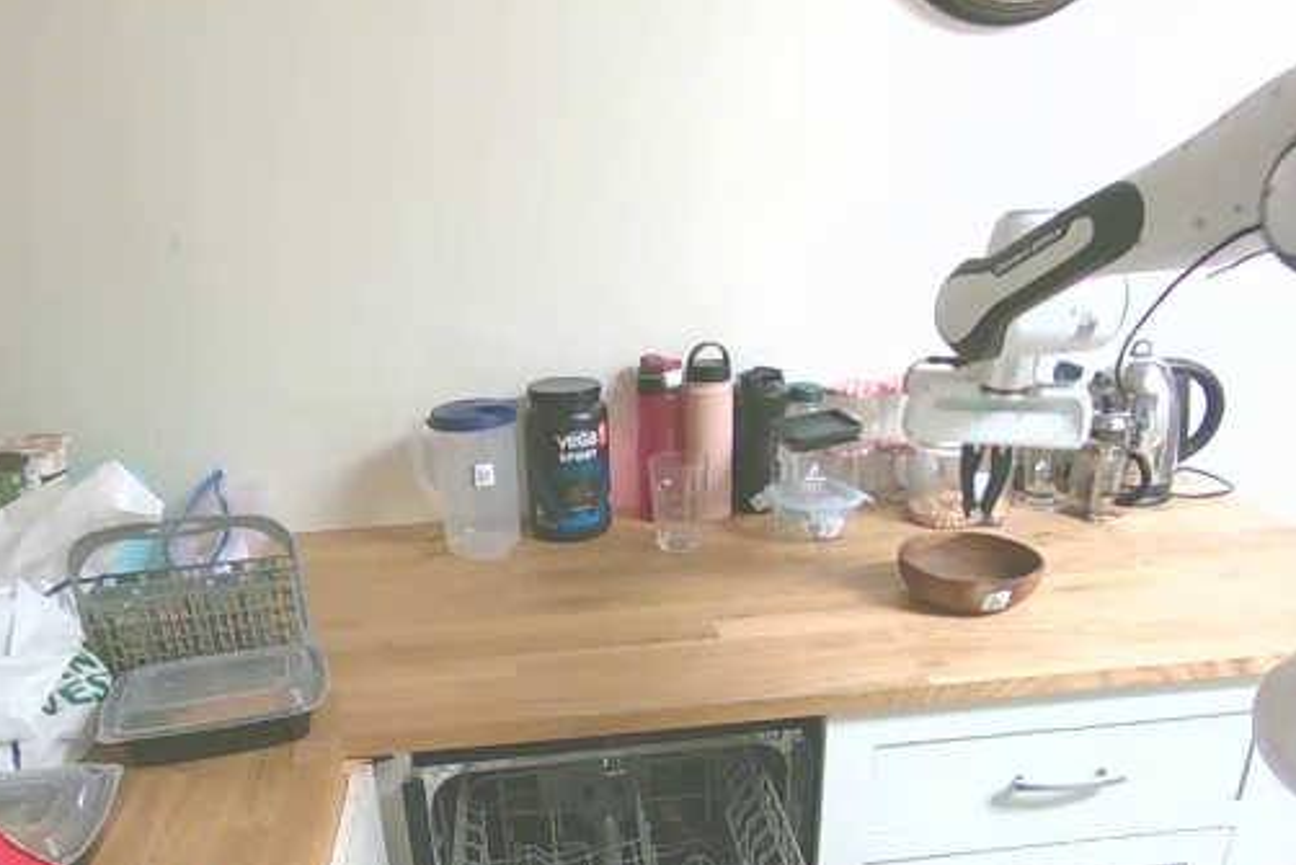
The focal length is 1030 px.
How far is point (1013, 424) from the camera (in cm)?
115.4
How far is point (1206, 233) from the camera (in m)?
0.784
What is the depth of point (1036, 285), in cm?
90.2
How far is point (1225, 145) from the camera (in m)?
0.734
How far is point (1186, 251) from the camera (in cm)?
80.5
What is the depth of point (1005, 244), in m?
1.061
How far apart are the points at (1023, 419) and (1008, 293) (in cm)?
25.5
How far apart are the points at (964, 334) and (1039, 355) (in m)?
0.084
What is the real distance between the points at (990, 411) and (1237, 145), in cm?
44.8
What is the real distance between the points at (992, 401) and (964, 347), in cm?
17.6
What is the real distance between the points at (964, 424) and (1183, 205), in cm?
39.4
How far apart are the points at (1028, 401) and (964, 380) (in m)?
0.073
